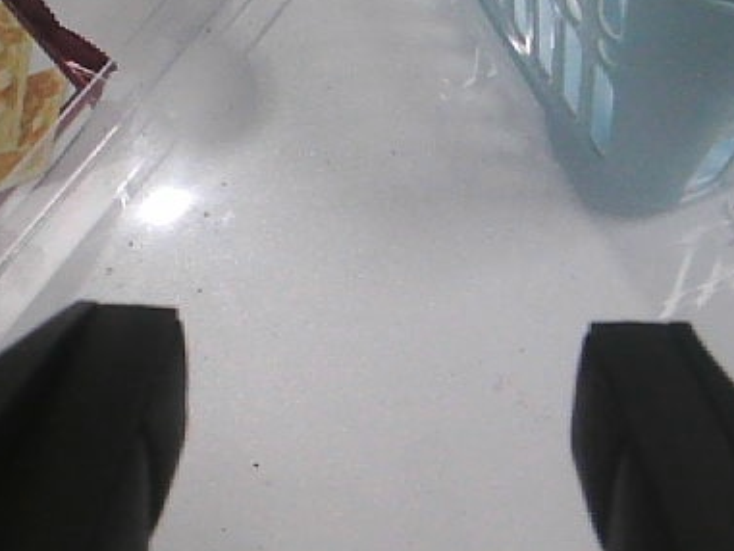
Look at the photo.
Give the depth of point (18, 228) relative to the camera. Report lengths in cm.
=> 37.4
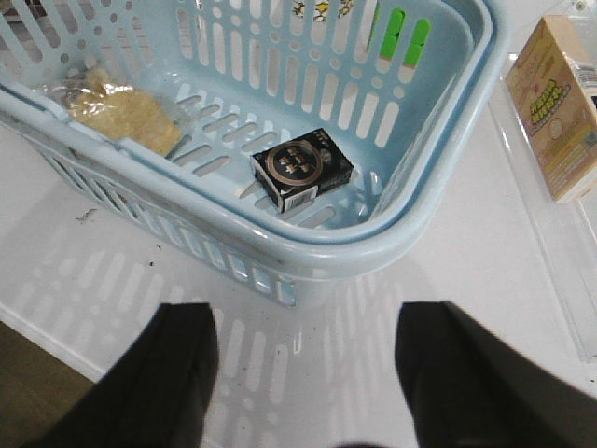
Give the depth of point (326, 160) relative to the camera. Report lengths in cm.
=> 40.3
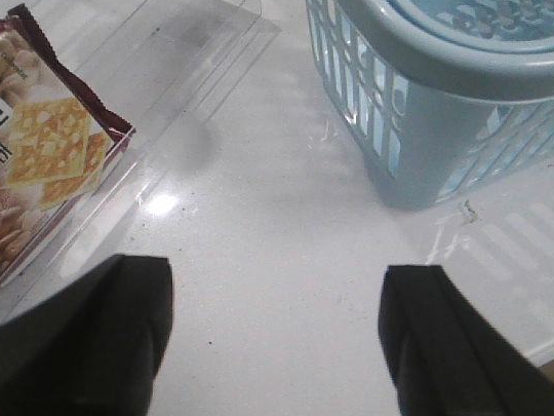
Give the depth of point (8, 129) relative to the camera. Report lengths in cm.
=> 30.5
